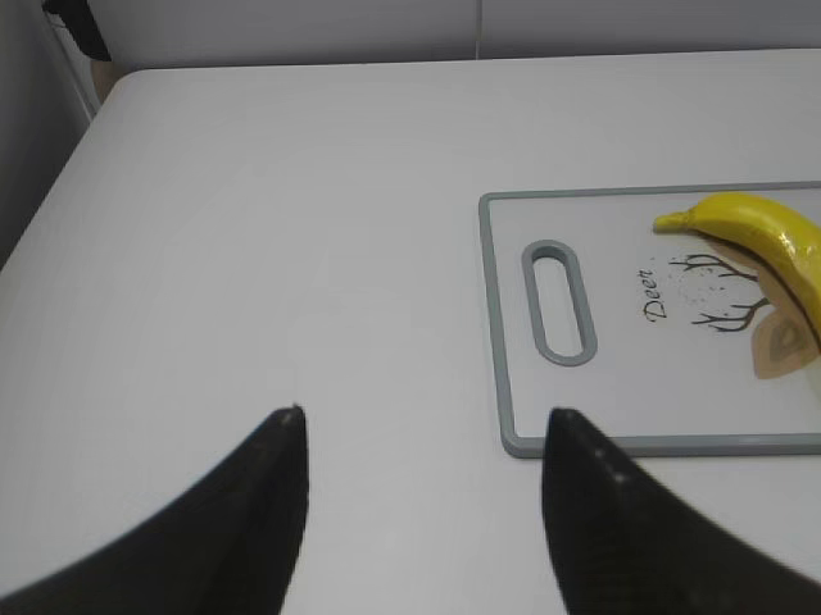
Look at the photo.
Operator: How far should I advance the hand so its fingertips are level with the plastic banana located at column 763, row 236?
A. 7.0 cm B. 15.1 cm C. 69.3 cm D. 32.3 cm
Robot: D. 32.3 cm
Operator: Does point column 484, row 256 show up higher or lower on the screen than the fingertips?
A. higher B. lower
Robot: A. higher
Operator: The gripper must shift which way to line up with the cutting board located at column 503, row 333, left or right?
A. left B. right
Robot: B. right
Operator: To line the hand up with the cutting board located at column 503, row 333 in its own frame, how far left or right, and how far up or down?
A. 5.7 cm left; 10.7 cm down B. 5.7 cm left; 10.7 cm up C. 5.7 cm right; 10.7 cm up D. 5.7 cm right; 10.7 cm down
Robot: D. 5.7 cm right; 10.7 cm down
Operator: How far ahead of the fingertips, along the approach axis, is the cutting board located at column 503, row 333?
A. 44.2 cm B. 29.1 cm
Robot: B. 29.1 cm
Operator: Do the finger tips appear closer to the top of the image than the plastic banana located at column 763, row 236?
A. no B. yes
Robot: A. no
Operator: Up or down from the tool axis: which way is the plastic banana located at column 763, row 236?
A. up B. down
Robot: B. down
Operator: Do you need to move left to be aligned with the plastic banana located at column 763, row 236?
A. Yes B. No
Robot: B. No
